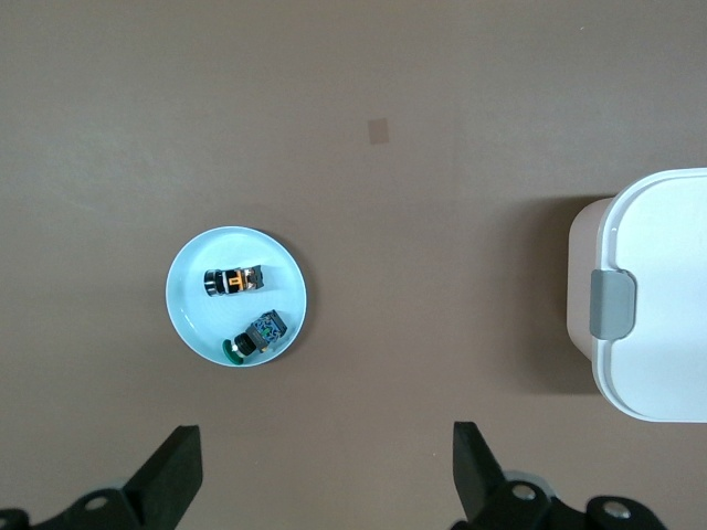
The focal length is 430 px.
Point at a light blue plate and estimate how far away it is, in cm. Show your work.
Position in the image: (183, 320)
Edges: (236, 226), (236, 367)
Span in pixels = 367 - 226 = 141 px
Physical span ≈ 18.1 cm
Distance from the camera = focal length * physical span / span in pixels = 430 * 18.1 / 141 = 55.2 cm
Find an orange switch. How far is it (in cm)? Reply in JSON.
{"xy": [235, 282], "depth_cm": 52.8}
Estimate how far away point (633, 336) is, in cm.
39.1
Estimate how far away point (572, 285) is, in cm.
50.8
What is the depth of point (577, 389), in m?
0.56
